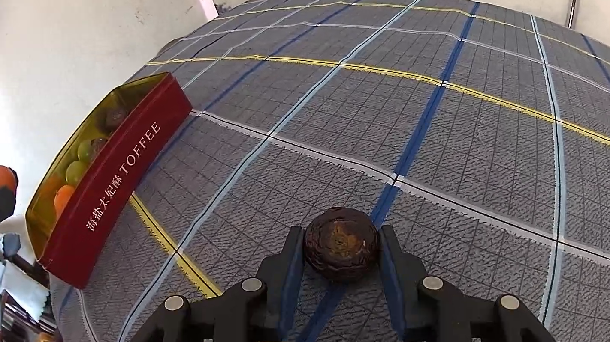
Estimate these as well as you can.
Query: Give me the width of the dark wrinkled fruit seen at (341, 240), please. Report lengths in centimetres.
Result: 3.3 cm
